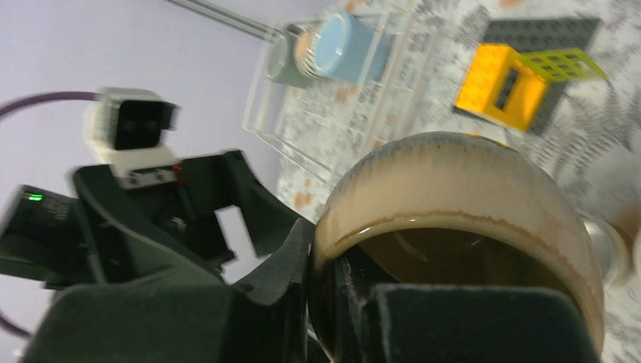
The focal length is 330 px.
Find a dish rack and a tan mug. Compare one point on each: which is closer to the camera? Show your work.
Dish rack: at (326, 122), depth ≈ 73.5 cm
Tan mug: at (453, 211), depth ≈ 8.6 cm
Compare the depths: 8.6 < 73.5
Answer: tan mug
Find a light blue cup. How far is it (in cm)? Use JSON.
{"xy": [345, 37], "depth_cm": 48.4}
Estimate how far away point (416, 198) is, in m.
0.090
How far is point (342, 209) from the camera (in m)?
0.101
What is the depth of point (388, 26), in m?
0.605
